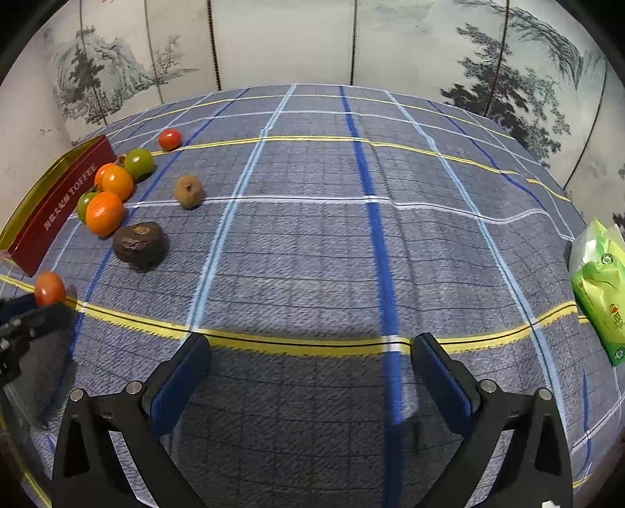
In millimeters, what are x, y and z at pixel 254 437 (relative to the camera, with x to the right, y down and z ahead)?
(-25, 77, 86)

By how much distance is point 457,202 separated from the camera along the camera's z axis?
179 mm

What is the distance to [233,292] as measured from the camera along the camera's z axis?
0.427ft

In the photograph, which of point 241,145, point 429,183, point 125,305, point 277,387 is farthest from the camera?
point 241,145

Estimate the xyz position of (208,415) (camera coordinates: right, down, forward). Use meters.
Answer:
(-0.049, 0.071, 0.090)

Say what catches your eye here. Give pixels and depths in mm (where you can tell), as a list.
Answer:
- blue checked cloth [313,235]: 154 mm
- green packet [602,289]

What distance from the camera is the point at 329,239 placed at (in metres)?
0.15

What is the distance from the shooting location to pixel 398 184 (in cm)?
19.0

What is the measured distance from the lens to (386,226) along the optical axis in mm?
158

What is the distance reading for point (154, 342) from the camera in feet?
0.36

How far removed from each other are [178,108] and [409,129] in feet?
1.55

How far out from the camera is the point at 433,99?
60.1 centimetres

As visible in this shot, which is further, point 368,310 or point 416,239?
point 416,239

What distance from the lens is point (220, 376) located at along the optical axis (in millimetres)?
102

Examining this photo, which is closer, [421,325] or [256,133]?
[421,325]

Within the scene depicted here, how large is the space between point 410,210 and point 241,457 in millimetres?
190

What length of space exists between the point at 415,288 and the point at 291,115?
0.29 meters
